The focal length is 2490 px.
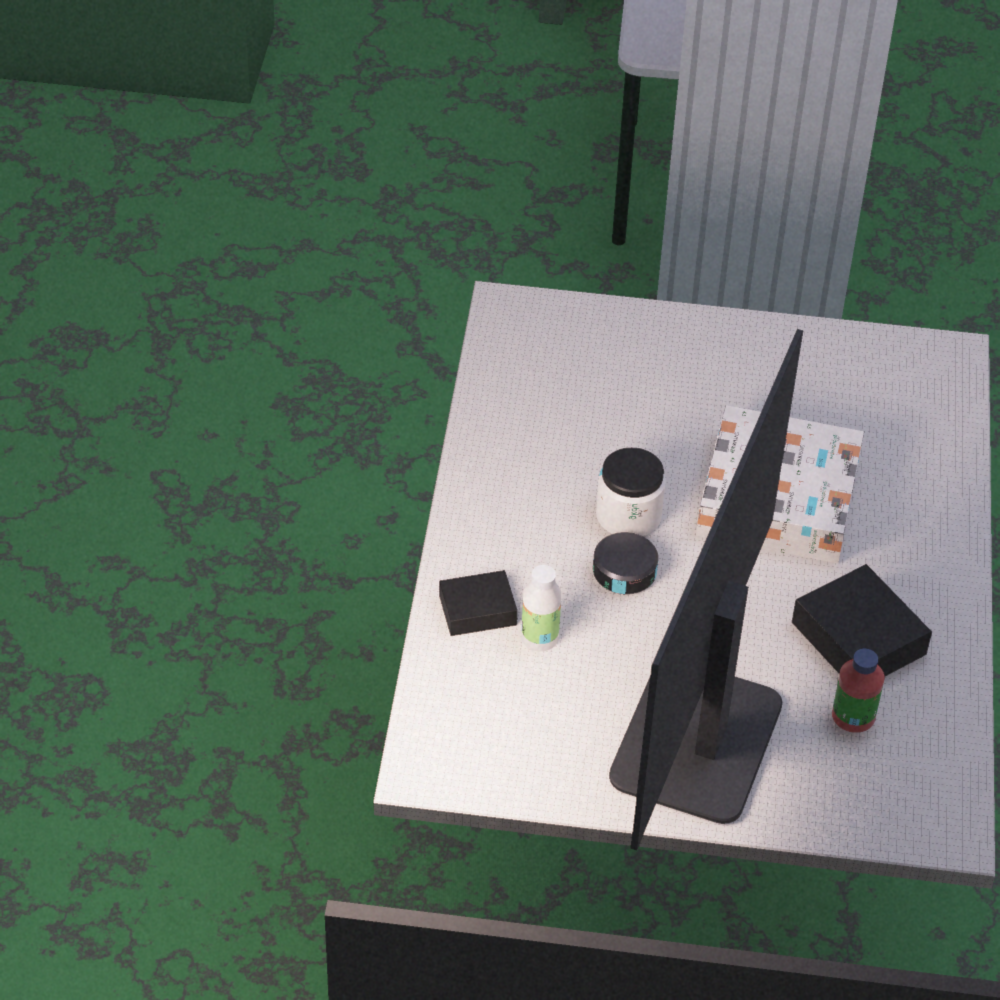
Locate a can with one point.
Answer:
(625, 563)

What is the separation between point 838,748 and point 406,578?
1468mm

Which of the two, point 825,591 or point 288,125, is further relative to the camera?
point 288,125

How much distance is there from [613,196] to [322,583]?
1.197 metres

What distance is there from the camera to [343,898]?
397.1cm

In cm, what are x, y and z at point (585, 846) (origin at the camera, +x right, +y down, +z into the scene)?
(13.9, 56.4, 405.1)

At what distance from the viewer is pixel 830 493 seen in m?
3.301

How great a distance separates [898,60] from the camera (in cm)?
547.4

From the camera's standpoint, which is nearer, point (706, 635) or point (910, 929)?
point (706, 635)

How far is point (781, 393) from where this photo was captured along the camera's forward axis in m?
2.892

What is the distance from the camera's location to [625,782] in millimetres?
3036

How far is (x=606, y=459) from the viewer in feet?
10.778

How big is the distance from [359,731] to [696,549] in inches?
42.08

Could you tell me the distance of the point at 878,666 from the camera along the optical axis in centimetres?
306.6

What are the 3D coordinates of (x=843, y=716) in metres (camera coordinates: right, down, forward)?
(0.428, 0.269, 3.096)

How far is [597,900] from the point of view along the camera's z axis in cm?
398.2

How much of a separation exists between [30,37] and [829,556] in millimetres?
2643

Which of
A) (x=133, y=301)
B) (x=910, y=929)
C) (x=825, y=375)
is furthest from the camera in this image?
(x=133, y=301)
